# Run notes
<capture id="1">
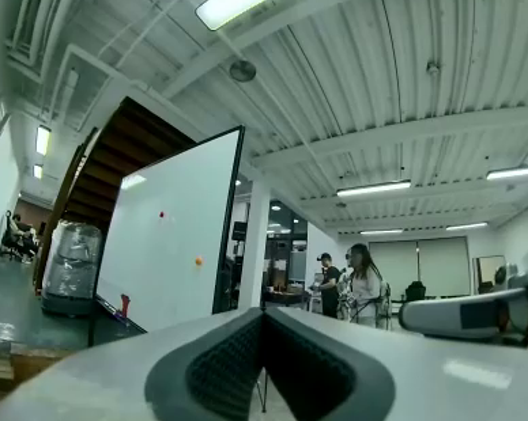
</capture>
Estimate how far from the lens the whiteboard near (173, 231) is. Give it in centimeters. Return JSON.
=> {"answer_cm": 81}
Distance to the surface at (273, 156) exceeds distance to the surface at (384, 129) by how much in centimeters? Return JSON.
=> {"answer_cm": 77}
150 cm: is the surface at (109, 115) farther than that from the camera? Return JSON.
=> {"answer": true}
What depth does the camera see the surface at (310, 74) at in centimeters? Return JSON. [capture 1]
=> {"answer_cm": 164}
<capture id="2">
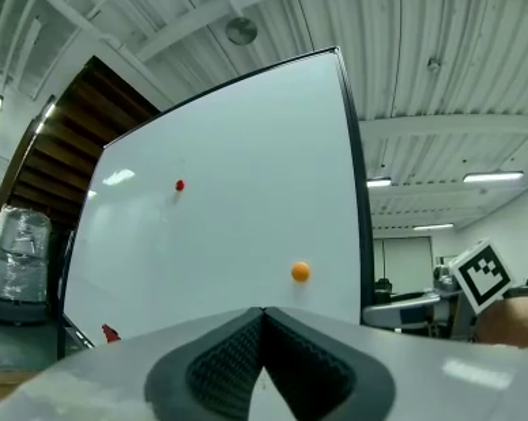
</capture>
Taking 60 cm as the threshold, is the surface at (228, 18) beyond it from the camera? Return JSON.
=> {"answer": true}
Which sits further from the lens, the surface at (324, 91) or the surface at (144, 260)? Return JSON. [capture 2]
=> {"answer": "surface at (144, 260)"}
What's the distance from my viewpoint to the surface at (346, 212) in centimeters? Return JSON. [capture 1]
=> {"answer_cm": 423}
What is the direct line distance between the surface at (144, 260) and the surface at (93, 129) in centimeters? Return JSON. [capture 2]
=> {"answer_cm": 219}
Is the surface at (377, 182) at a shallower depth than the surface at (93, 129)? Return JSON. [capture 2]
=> {"answer": false}
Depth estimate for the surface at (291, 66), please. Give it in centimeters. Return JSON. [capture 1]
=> {"answer_cm": 158}
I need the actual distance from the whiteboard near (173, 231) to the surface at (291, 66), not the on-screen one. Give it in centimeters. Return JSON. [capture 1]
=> {"answer_cm": 170}
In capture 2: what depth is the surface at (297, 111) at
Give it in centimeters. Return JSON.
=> {"answer_cm": 42}
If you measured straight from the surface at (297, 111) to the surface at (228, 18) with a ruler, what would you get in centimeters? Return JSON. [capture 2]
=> {"answer_cm": 147}
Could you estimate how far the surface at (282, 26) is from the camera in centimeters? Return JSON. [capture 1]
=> {"answer_cm": 109}
